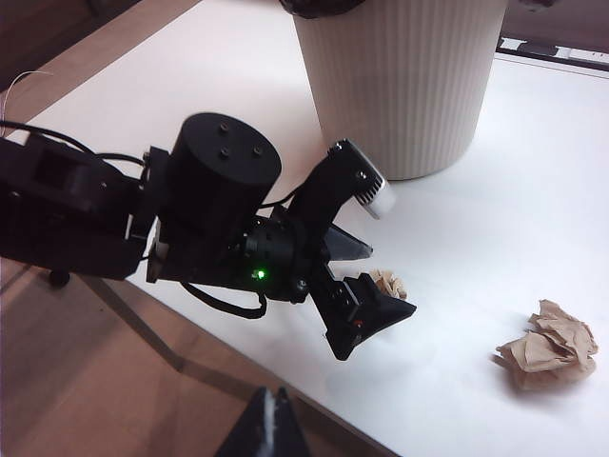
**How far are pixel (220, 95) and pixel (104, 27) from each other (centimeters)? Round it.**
277 cm

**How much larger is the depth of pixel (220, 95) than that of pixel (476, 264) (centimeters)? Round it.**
27 cm

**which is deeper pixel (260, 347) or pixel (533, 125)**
pixel (533, 125)

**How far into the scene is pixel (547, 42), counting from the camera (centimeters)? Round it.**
64 cm

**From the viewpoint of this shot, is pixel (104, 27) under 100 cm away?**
no

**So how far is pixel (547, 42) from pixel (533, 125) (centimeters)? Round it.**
19 cm

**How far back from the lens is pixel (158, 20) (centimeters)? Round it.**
283 cm

